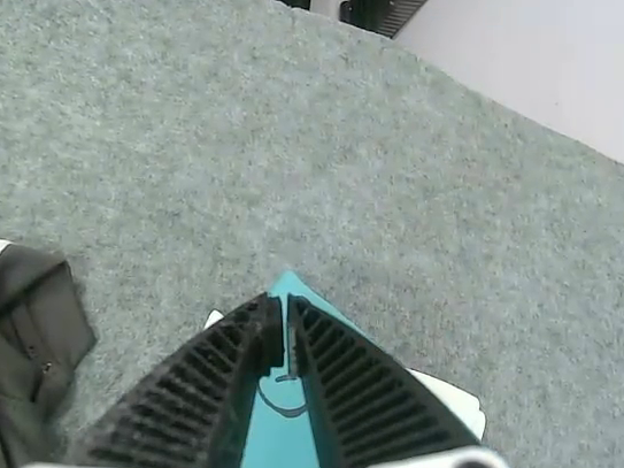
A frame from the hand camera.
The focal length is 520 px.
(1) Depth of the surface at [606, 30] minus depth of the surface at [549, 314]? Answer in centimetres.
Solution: Approx. 25.6 centimetres.
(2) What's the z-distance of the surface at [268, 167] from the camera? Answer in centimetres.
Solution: Approx. 29.5 centimetres.
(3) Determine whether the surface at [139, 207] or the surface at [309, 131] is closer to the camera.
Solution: The surface at [139, 207].
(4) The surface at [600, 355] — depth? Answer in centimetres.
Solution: Approx. 33.5 centimetres.
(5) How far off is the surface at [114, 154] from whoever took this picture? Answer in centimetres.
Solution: Approx. 26.7 centimetres.
